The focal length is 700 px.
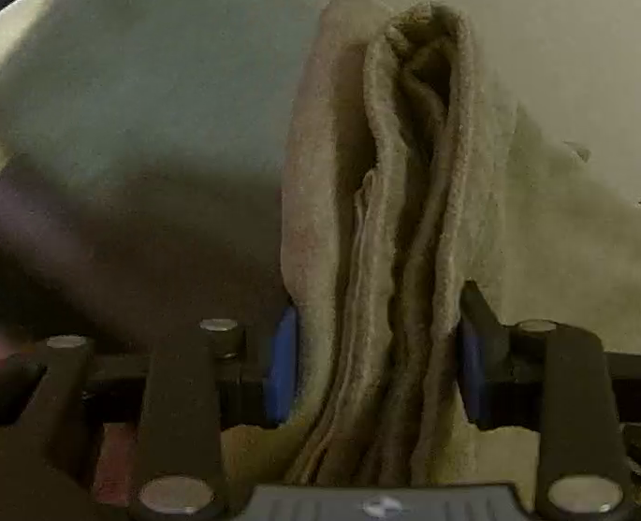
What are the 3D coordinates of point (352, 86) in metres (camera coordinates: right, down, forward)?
(0.007, -0.039, 0.152)

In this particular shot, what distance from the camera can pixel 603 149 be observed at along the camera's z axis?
1186 mm

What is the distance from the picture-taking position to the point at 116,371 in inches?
3.73

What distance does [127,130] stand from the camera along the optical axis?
285mm

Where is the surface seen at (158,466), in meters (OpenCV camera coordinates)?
(-0.017, 0.022, 0.071)

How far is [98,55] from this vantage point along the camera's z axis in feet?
0.903

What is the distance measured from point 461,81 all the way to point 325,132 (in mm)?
31

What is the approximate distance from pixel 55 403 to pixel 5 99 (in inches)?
8.56

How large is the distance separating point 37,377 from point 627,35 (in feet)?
4.030

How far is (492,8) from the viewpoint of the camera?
1178mm

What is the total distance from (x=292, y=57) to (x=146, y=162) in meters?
0.107

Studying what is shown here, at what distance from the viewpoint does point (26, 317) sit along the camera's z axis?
346mm

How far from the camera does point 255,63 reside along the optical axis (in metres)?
0.333

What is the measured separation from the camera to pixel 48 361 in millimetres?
92

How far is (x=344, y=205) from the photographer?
14.0 cm

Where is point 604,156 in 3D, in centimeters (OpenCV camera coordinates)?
(51.6, -17.8, 118.9)

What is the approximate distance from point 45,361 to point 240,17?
0.271 metres
